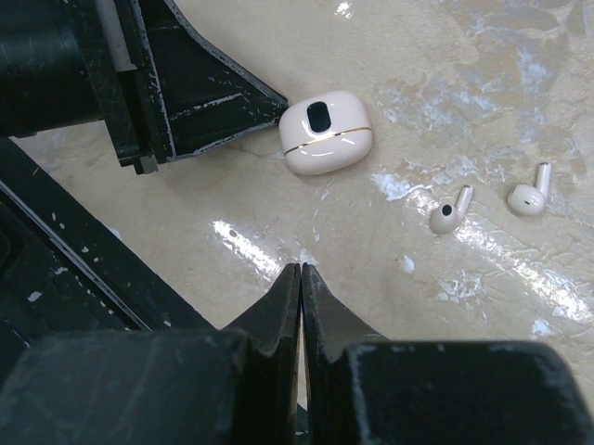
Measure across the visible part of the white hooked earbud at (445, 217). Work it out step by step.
Physical size ≈ 2.8 cm
Edges: (431, 229), (471, 199)
Size in pixels = √((471 - 431)² + (229 - 199)²) = 50 px
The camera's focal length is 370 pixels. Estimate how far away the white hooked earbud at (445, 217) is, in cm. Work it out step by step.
Depth = focal length · physical size / size in pixels = 370 · 2.8 / 50 = 20.7 cm
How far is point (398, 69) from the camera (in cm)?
22.3
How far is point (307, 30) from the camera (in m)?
0.239
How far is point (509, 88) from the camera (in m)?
0.208
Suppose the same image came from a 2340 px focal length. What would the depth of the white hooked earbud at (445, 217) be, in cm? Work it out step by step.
Depth = focal length · physical size / size in pixels = 2340 · 2.8 / 50 = 131.0 cm
